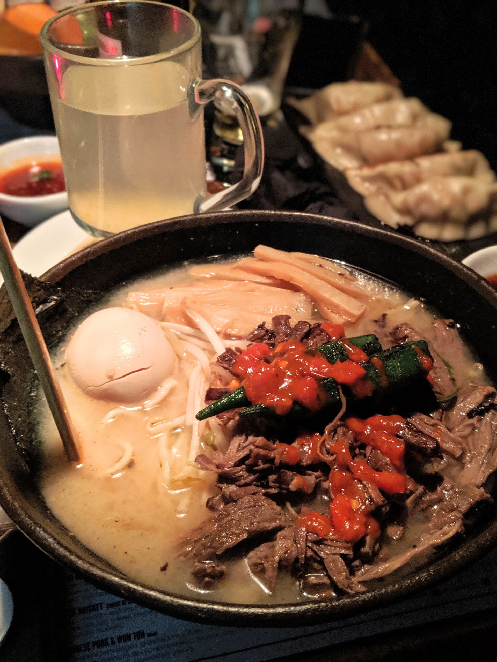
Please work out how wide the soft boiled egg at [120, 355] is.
4.3 centimeters.
